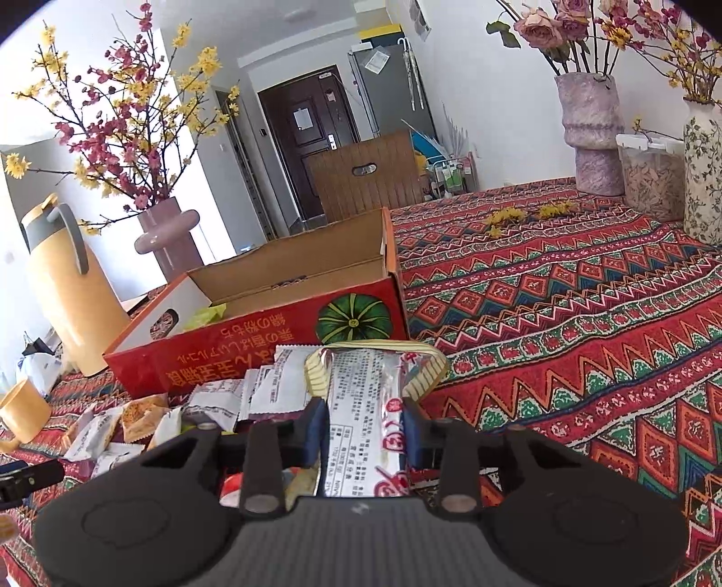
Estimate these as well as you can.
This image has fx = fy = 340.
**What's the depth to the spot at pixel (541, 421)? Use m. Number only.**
0.173

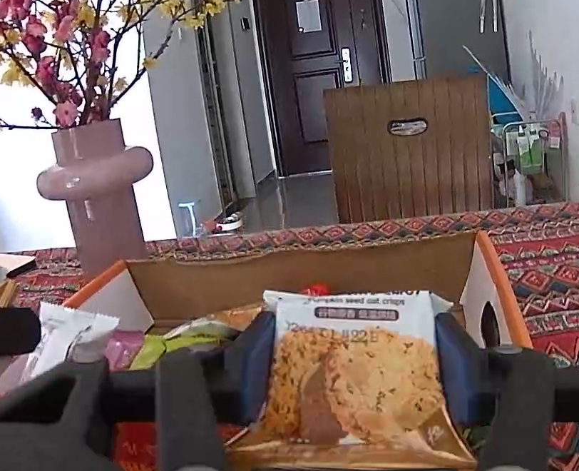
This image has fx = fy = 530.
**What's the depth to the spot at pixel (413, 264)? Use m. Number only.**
0.426

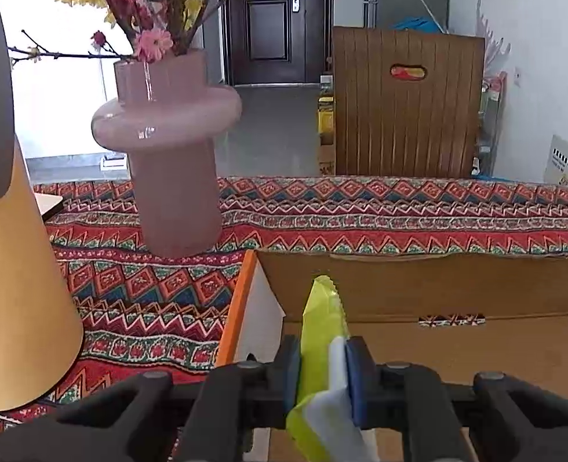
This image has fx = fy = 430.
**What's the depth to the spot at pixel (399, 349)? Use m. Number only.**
0.313

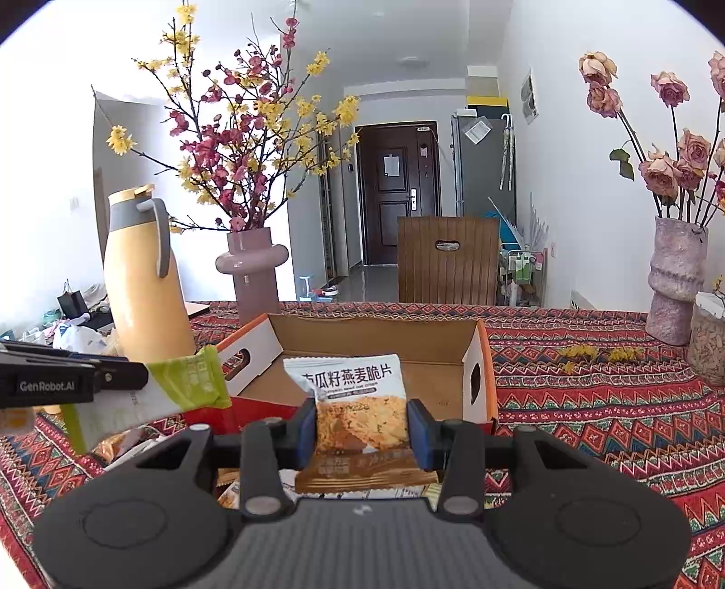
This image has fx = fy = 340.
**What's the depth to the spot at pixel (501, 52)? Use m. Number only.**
2.198

